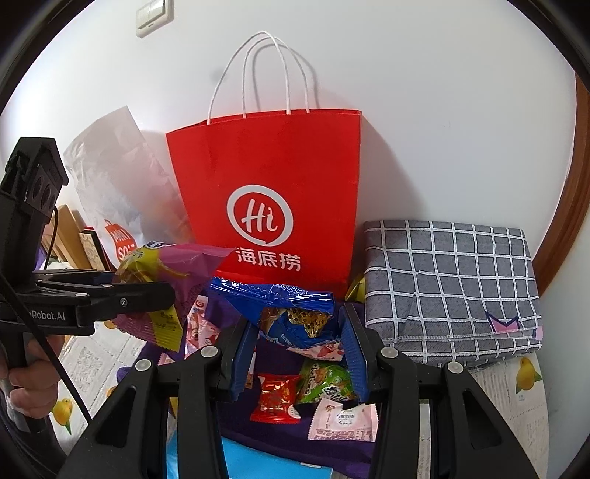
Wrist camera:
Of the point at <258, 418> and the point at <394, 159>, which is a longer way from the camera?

point at <394, 159>

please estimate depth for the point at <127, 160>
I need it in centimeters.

23.7

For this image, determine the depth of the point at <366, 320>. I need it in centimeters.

26.8

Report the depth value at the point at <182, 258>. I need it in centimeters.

14.1

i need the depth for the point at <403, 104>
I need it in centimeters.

23.8

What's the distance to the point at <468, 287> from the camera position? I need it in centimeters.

27.7

